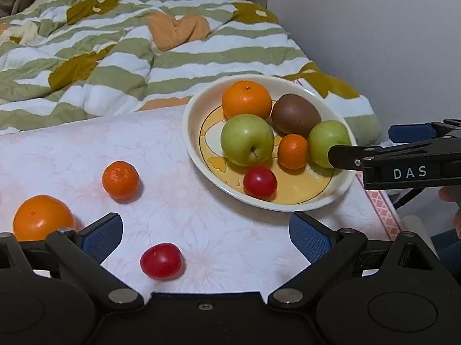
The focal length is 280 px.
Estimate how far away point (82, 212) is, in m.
0.254
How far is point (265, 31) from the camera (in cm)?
89.5
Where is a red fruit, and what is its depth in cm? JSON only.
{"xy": [162, 260], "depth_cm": 21.1}
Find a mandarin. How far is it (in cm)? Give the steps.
Location: (121, 180)
Endpoints: (105, 190), (138, 173)
Span in pixels = sqrt((138 - 105)**2 + (190 - 173)**2) = 37 px
True span ~ 3.6 cm
Distance = focal length * true span / span in pixels = 280 * 3.6 / 37 = 27.2 cm
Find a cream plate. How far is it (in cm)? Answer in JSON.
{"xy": [194, 131], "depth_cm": 30.8}
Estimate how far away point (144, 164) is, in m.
0.298
